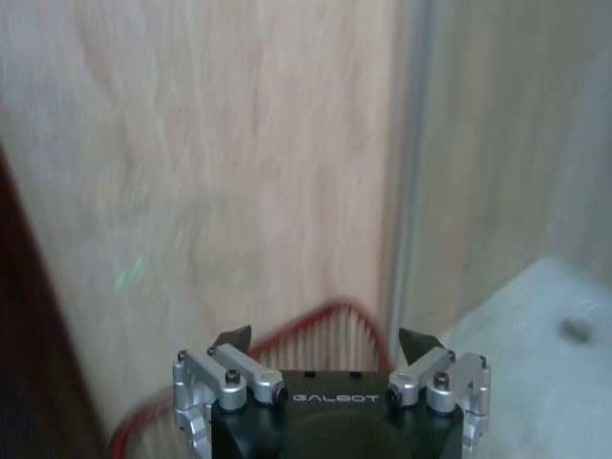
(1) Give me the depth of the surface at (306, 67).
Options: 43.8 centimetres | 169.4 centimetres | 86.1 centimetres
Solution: 43.8 centimetres
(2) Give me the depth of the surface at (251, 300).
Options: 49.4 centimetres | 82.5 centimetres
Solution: 49.4 centimetres
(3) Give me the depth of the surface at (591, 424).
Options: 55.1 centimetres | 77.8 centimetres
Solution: 77.8 centimetres
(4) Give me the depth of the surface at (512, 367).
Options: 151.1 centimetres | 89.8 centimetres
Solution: 89.8 centimetres
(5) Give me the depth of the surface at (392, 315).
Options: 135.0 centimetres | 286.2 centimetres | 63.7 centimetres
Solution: 63.7 centimetres
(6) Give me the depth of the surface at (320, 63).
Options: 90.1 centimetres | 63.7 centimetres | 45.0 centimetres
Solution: 45.0 centimetres
